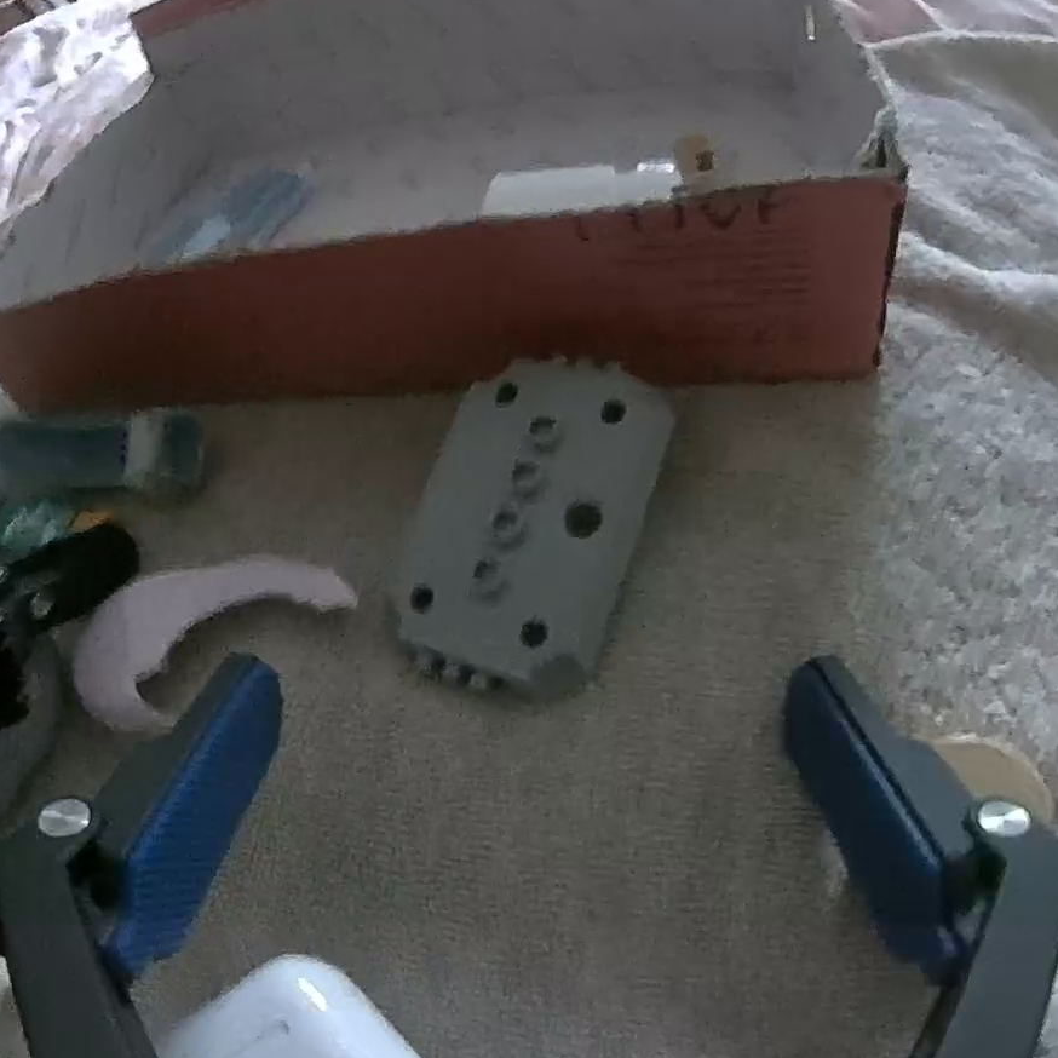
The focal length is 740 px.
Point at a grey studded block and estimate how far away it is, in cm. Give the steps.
Pixel: (530, 540)
Opposite edges: (474, 687), (579, 361)
Span in the image = sqrt((579 - 474)^2 + (687 - 361)^2) = 342 px
Actual span ≈ 6.8 cm
Depth = focal length * actual span / span in the image = 740 * 6.8 / 342 = 14.7 cm
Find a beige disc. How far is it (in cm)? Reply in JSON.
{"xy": [996, 770], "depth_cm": 9.5}
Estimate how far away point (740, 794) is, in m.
0.107
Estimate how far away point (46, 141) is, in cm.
52.6
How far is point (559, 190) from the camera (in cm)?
15.4
